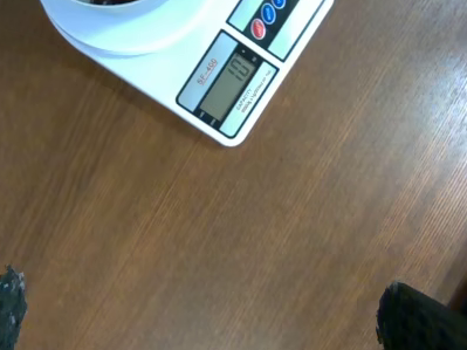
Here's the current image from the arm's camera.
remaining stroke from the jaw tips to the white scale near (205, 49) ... 23 centimeters.
